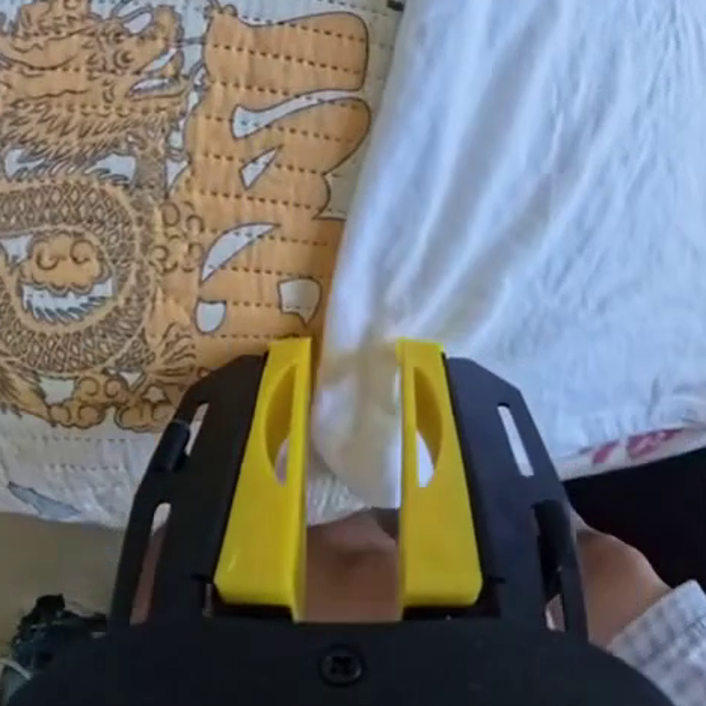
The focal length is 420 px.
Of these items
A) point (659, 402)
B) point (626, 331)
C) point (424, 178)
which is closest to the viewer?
point (424, 178)

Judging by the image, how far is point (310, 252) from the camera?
0.15 metres

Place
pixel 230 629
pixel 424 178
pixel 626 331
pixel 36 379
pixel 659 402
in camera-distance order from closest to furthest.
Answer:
pixel 230 629 → pixel 36 379 → pixel 424 178 → pixel 626 331 → pixel 659 402

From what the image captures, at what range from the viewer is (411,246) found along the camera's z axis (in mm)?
163

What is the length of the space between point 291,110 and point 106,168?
0.215 feet

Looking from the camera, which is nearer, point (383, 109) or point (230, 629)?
point (230, 629)

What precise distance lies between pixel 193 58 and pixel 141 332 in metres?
0.10

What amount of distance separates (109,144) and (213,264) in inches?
2.15

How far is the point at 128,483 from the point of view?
0.15 meters

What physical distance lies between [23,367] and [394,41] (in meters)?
0.18

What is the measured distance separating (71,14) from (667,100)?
0.30m

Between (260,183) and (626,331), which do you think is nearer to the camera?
(260,183)

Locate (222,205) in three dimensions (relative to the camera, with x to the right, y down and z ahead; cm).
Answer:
(-4.4, -4.9, 13.4)

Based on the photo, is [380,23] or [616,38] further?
[616,38]

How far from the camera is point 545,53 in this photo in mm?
149

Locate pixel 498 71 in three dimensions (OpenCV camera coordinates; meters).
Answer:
(0.061, -0.116, 0.146)

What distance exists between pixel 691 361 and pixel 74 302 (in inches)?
15.39

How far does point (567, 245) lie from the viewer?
7.38 inches

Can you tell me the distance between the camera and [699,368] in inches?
11.10

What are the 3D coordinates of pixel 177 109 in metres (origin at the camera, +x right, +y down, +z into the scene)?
(-0.058, -0.079, 0.118)

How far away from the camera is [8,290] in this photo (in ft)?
0.37

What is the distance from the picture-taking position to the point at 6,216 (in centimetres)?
10.8

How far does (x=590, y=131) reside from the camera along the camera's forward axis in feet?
0.56
